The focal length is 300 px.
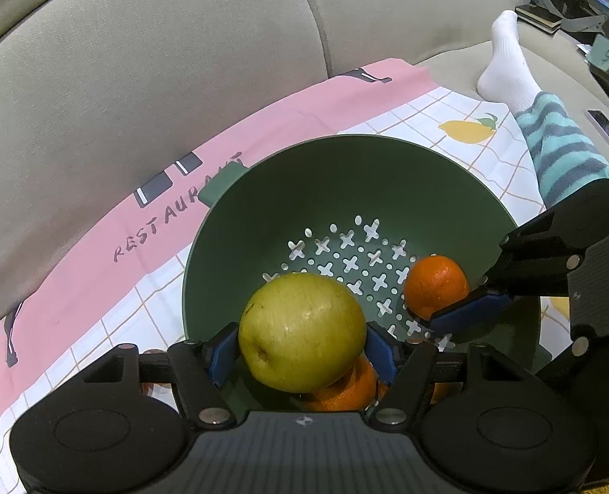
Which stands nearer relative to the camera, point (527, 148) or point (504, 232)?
point (504, 232)

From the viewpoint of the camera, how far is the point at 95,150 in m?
0.259

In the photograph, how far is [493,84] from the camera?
1.164 ft

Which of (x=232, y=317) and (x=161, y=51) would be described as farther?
(x=161, y=51)

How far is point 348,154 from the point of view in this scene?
0.198 m

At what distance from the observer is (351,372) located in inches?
6.11

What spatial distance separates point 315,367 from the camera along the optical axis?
0.380ft

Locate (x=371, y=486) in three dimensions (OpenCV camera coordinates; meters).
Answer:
(0.011, 0.040, 0.037)

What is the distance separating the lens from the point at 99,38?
0.202 meters

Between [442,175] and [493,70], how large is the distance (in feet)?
1.170

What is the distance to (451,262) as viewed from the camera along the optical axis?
0.605 ft

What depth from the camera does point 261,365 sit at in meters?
0.120

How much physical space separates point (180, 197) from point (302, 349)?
0.226m

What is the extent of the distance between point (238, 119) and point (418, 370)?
352mm

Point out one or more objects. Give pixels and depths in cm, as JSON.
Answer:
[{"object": "white sock", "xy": [506, 57], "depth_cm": 32.7}]

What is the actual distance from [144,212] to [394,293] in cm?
25.4

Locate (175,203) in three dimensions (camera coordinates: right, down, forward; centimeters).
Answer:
(-12.8, -4.4, 27.9)

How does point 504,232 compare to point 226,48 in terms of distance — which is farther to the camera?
point 226,48
